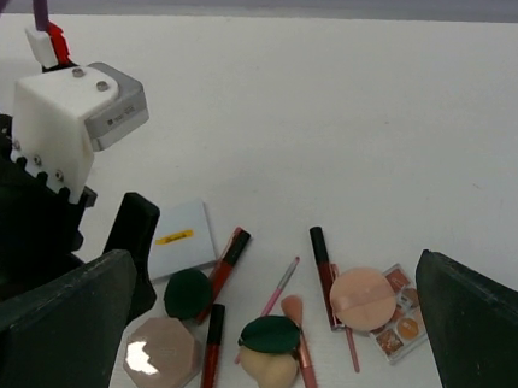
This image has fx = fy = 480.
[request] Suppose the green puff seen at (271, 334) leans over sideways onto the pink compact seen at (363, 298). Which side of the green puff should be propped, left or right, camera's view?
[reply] Right.
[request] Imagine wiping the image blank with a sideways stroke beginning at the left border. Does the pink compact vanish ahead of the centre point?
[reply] No.
